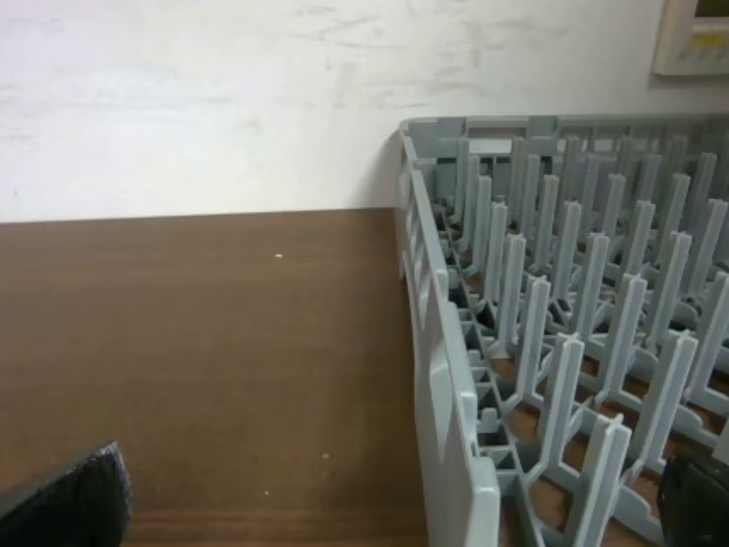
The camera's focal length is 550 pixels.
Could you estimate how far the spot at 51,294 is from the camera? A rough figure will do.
about 48 cm

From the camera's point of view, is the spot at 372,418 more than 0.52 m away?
no

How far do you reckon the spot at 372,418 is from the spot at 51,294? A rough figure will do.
about 32 cm

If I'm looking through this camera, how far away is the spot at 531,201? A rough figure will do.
about 57 cm

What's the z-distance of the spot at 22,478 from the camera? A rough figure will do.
about 31 cm

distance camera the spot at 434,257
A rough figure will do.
about 29 cm

